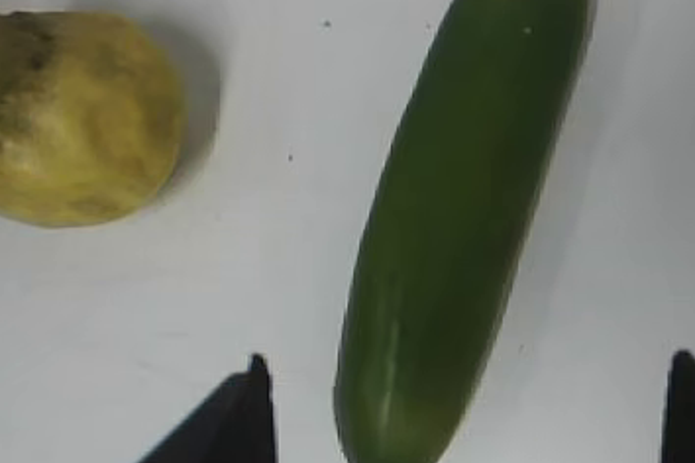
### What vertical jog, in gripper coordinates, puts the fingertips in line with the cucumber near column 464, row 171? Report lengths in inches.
The gripper's vertical error to the cucumber near column 464, row 171, expressed in its own frame, is 1.1 inches down.

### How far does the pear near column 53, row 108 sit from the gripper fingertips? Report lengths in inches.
From the end effector fingertips to the pear near column 53, row 108 it is 8.1 inches.

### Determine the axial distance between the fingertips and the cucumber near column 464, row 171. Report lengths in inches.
In the pointing direction, the distance still to close between the jaws and the cucumber near column 464, row 171 is 6.4 inches.

